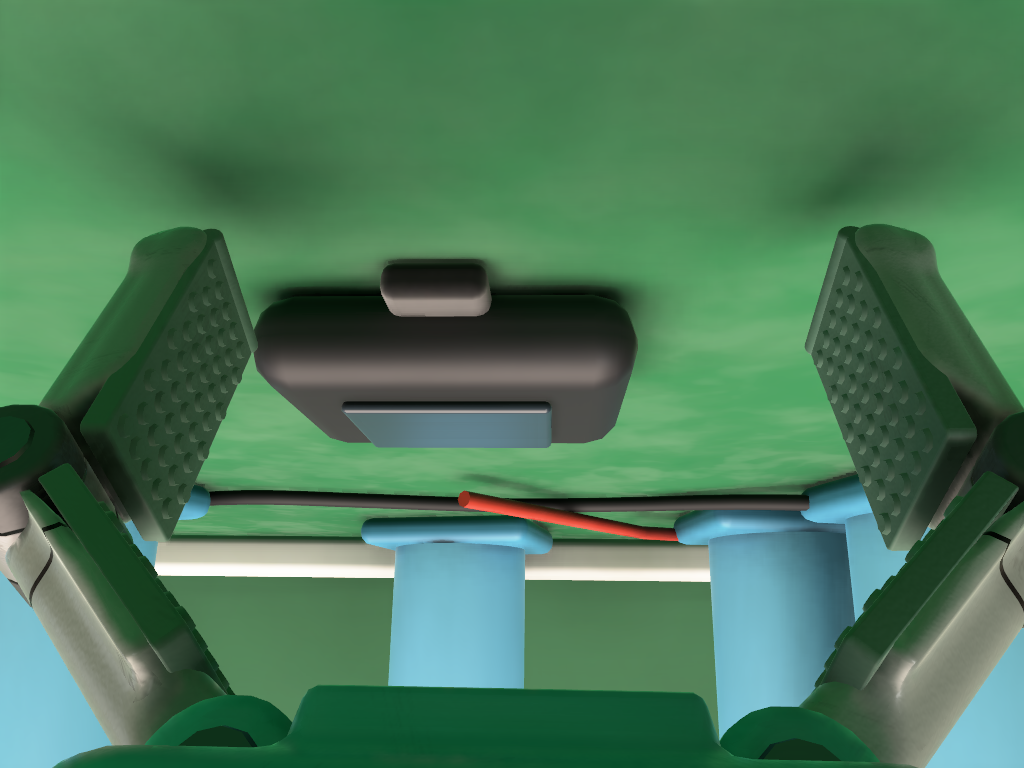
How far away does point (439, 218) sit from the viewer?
0.483 ft

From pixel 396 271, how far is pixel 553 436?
0.07m

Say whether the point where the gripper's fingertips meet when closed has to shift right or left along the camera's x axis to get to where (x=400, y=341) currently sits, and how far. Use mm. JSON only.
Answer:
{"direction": "left", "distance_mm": 26}

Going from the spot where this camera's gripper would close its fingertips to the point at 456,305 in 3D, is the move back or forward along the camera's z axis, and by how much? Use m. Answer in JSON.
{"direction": "forward", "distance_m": 0.030}

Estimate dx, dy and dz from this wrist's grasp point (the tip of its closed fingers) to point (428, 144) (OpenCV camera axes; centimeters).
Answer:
(-1.5, -2.1, -1.1)

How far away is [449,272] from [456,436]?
5.5cm

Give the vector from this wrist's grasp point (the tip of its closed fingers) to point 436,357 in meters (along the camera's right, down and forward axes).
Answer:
(-0.018, 0.011, 0.034)

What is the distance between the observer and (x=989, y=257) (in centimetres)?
15.9

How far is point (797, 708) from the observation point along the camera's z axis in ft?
0.23

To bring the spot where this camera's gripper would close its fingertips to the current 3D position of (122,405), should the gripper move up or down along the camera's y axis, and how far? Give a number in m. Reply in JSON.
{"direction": "down", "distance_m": 0.019}

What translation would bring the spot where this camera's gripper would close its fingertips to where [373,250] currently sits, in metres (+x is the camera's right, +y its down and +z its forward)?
(-0.030, -0.010, 0.025)

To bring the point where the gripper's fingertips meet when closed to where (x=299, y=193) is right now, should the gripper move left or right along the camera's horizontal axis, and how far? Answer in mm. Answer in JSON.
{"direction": "left", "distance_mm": 39}

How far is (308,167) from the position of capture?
0.431ft

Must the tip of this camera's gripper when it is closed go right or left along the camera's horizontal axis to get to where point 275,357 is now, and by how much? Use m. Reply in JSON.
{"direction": "left", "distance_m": 0.053}

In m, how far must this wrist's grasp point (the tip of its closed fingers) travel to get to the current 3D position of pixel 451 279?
0.03

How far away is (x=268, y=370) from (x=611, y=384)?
0.07 meters

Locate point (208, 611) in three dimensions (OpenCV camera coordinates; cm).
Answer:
(-29.1, 21.8, 77.3)

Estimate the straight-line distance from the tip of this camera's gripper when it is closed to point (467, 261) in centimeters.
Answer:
3.2

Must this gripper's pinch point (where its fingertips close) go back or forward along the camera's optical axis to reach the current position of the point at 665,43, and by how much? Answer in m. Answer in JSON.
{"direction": "back", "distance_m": 0.033}

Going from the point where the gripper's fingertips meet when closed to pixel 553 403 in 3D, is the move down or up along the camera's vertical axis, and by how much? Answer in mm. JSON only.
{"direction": "down", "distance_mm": 21}
